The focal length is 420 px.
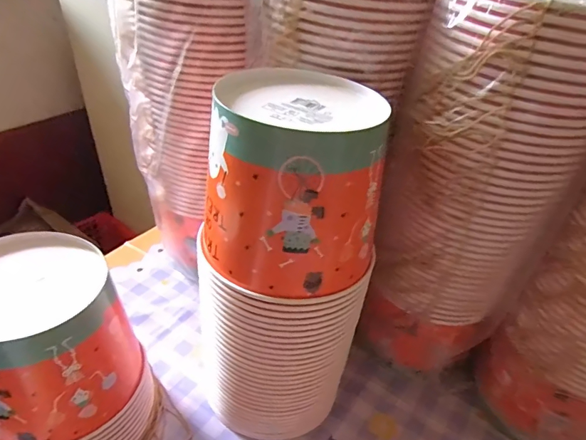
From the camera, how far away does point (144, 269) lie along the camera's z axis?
0.681m

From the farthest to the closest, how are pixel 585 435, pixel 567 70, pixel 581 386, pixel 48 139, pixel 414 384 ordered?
pixel 48 139 → pixel 414 384 → pixel 585 435 → pixel 581 386 → pixel 567 70

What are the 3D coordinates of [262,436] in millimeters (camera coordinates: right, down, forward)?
(-34, 239, 447)

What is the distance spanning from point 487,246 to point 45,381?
0.406 meters

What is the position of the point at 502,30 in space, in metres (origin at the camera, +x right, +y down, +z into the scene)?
(0.147, -0.131, 0.309)

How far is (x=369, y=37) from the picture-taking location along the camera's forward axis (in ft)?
1.215

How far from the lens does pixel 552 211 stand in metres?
0.377

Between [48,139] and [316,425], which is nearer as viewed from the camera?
[316,425]

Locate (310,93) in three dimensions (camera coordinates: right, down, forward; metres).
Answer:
(0.016, -0.103, 0.367)

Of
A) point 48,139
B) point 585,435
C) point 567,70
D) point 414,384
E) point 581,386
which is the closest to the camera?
point 567,70

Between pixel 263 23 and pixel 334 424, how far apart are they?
433 mm

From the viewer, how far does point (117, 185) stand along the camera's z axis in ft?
3.825

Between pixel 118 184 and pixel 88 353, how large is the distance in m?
0.891

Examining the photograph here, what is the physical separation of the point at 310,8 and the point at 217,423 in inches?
17.11

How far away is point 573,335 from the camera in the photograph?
0.374 metres

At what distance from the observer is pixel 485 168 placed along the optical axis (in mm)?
356

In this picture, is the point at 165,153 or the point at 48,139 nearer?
the point at 165,153

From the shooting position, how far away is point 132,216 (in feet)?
4.007

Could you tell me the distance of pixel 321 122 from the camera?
31.9 centimetres

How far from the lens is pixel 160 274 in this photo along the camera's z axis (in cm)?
67.4

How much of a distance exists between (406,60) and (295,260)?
20.9 centimetres

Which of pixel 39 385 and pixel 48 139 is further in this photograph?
pixel 48 139

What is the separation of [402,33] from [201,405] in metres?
0.443
